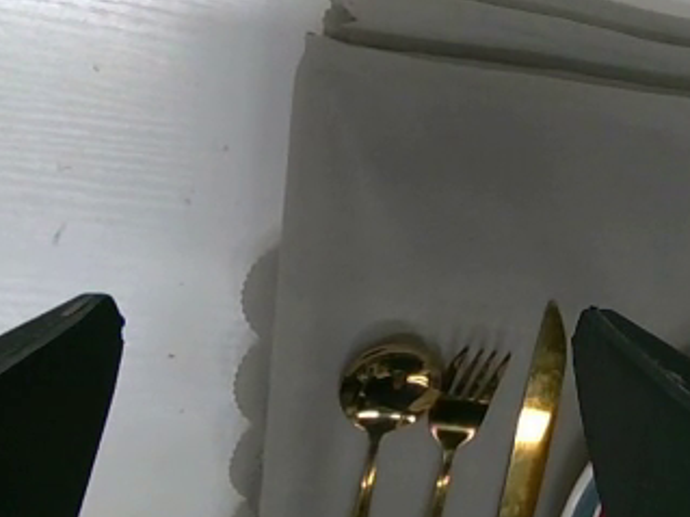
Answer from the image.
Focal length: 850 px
### What's the camera depth reading for the spot at (52, 392)? Give it in cm. Return JSON.
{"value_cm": 12.4}

### What's the camera's distance to the spot at (282, 262)? Give it in cm. Return JSON.
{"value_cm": 30.7}

### Please determine how far apart the spot at (680, 158) and the spot at (608, 282) are. Give it in cm. Return JSON.
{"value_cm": 5.5}

